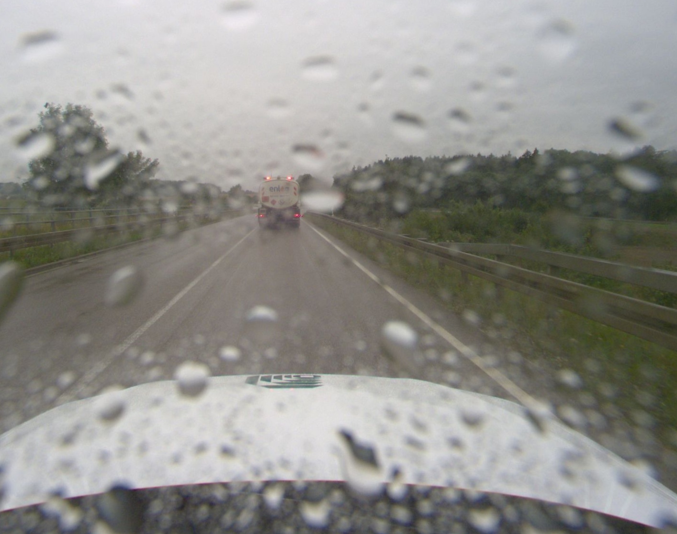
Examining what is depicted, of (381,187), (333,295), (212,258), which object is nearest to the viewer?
(333,295)

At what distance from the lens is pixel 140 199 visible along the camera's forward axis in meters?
36.5

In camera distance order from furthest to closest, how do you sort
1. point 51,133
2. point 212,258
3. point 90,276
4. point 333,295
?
point 51,133 → point 212,258 → point 90,276 → point 333,295

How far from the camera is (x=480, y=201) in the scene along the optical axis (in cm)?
2294

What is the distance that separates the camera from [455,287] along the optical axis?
754 cm

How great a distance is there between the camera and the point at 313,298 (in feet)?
24.5

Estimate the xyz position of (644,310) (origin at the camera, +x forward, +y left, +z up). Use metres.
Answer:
(4.18, -2.42, -0.31)

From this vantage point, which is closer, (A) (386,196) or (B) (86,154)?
(B) (86,154)

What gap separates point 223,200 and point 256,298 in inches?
760

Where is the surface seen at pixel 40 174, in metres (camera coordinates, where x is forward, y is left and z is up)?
(23.31, 16.45, 4.90)

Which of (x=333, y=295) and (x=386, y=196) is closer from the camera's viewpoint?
(x=333, y=295)

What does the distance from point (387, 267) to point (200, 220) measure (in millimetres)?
23724

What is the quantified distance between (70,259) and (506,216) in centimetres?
1911

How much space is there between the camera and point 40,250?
1112 cm

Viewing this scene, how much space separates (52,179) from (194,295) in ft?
75.9

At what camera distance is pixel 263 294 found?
769 centimetres

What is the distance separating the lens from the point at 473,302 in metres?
7.29

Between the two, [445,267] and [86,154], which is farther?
[86,154]

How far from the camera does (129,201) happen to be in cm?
3520

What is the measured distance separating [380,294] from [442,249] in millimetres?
1758

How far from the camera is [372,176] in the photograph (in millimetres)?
32665

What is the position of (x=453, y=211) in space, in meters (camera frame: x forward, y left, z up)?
(23.10, -5.40, 2.71)

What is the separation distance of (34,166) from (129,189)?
35.0ft
